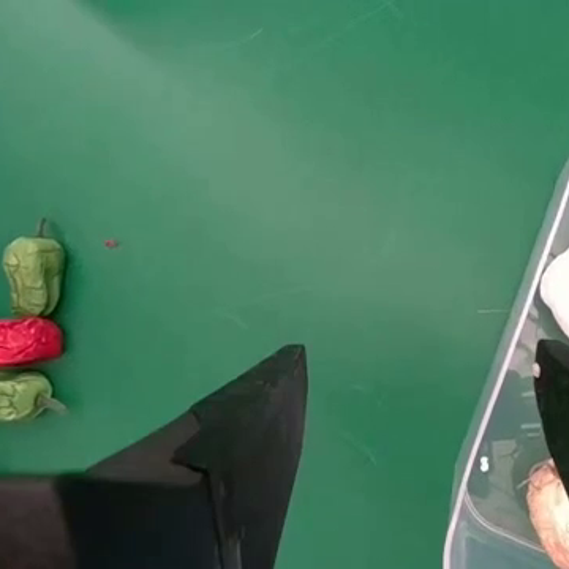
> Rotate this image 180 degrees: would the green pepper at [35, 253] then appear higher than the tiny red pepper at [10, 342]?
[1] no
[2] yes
1
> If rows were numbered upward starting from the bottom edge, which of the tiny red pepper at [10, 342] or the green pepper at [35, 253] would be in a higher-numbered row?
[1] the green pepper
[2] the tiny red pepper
1
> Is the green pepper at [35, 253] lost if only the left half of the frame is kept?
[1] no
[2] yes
1
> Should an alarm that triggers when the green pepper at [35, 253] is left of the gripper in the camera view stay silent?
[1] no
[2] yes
1
